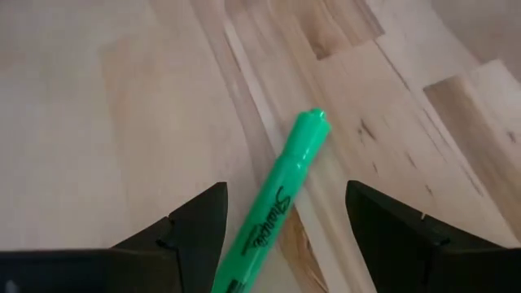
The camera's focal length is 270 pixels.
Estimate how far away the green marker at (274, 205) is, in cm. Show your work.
True size: about 1.6 cm
Edge pixels: (256, 196), (287, 212)
Apparent size = sqrt((287 - 256)^2 + (212 - 196)^2) = 35 px
Distance from the camera = focal length * true size / apparent size = 270 * 1.6 / 35 = 12.3 cm
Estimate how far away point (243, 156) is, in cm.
14.3
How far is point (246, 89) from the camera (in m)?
0.15
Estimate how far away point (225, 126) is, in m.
0.15
